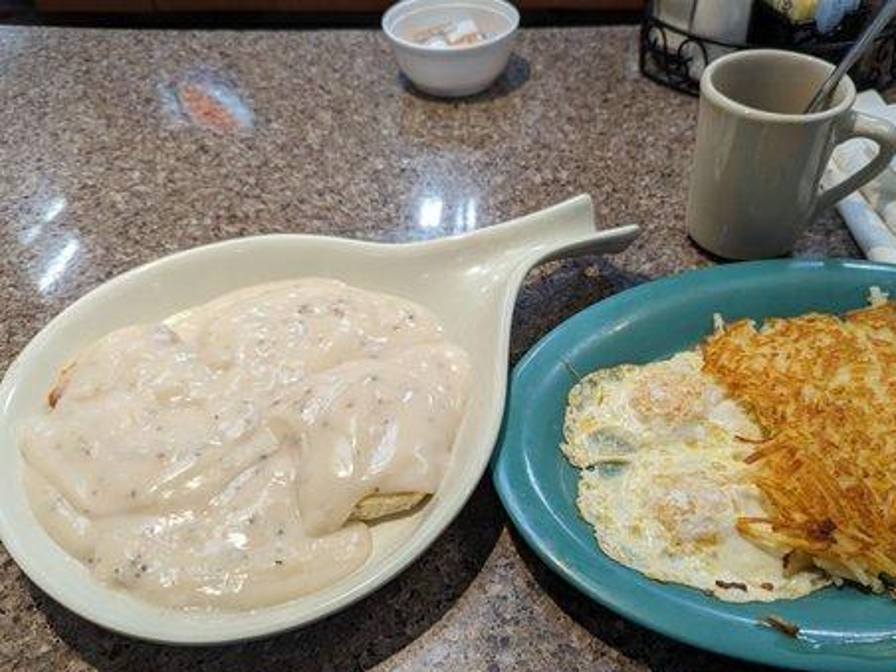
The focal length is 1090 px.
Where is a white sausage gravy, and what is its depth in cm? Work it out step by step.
Pixel: (246, 443)
Endpoints: (36, 514), (468, 363)
Span in the image = sqrt((468 - 36)**2 + (514 - 363)**2) = 458 px
True span ~ 17.7 cm
Depth = focal length * true span / span in the image = 1090 * 17.7 / 458 = 42.1 cm
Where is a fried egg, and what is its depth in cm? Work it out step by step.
Pixel: (674, 480)
Endpoints: (597, 371), (758, 599)
Span in the image = sqrt((758 - 597)**2 + (599 - 371)**2) = 279 px
True span ~ 11.3 cm
Depth = focal length * true span / span in the image = 1090 * 11.3 / 279 = 44.1 cm
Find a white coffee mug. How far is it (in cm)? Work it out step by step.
Pixel: (770, 151)
Endpoints: (718, 254), (819, 60)
Span in the image = sqrt((819 - 718)**2 + (254 - 60)**2) = 219 px
True span ~ 10.4 cm
Depth = focal length * true span / span in the image = 1090 * 10.4 / 219 = 51.8 cm
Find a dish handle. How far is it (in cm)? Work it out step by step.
Pixel: (554, 236)
Endpoints: (480, 240), (637, 226)
Span in the image = sqrt((637 - 480)**2 + (240 - 226)**2) = 158 px
True span ~ 7.3 cm
Depth = focal length * true span / span in the image = 1090 * 7.3 / 158 = 50.4 cm
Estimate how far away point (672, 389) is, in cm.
46.8
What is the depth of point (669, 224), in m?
0.591
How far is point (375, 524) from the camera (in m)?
0.422
